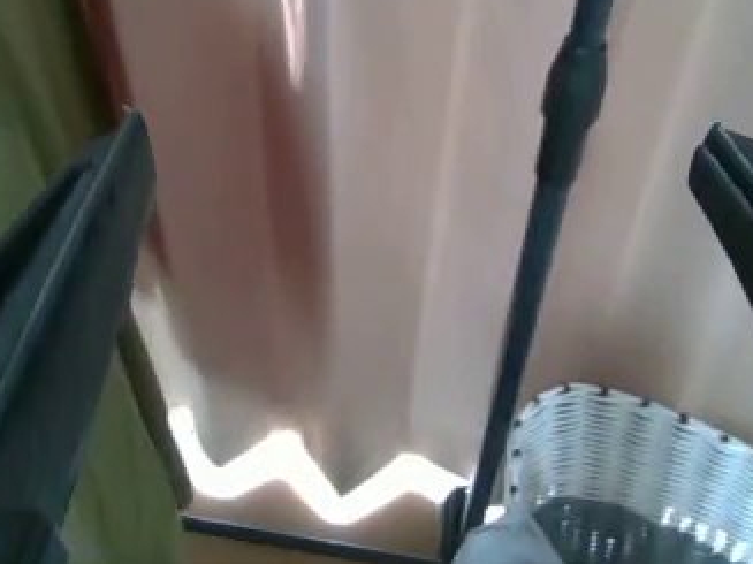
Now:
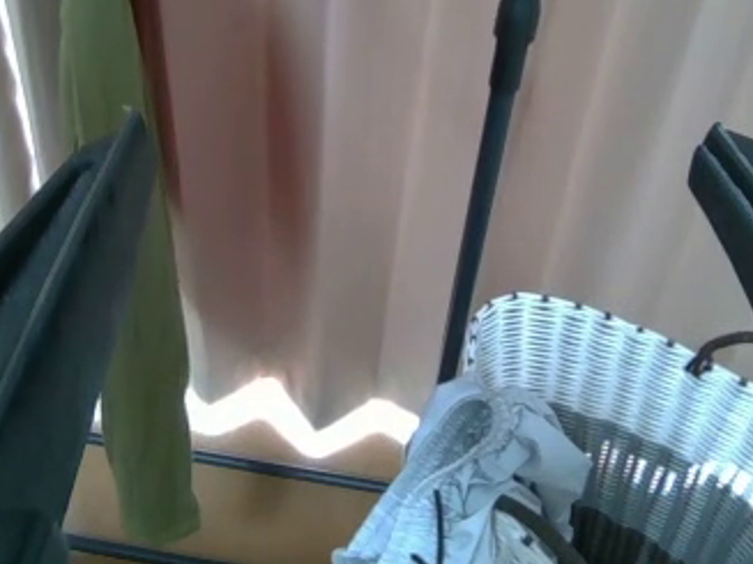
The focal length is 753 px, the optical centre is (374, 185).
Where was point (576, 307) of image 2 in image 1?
[644, 404]
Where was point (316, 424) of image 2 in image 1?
[340, 486]
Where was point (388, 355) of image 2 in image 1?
[418, 408]
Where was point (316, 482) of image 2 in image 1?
[338, 555]
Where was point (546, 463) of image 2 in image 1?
out of view
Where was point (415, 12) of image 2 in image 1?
[442, 48]
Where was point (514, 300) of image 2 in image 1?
[567, 393]
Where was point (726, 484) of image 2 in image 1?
out of view
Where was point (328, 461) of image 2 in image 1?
[353, 529]
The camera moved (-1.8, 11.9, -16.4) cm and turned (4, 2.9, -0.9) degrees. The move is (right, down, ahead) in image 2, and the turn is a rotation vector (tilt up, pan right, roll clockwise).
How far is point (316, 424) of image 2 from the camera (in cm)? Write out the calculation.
In image 1: (340, 486)
Lens distortion: small
With the camera's turn undone = (340, 486) rotated by (-4, -2.9, 0.9) degrees = (295, 549)
Parallax in y = 549 - 424 = 125 px
Pixels from centre = 549 - 185 = 364 px
Depth = (focal length * move down - pixels from centre * move ahead) / parallax = (753 * 11.9 - 364 * (-16.4)) / 125 = (8960.7 - (-5969.6)) / 125 = 14930.3 / 125 = 119.4 cm
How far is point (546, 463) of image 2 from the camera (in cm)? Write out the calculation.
In image 1: out of view, so can't triangulate
Depth by eye ~ 64.0 cm
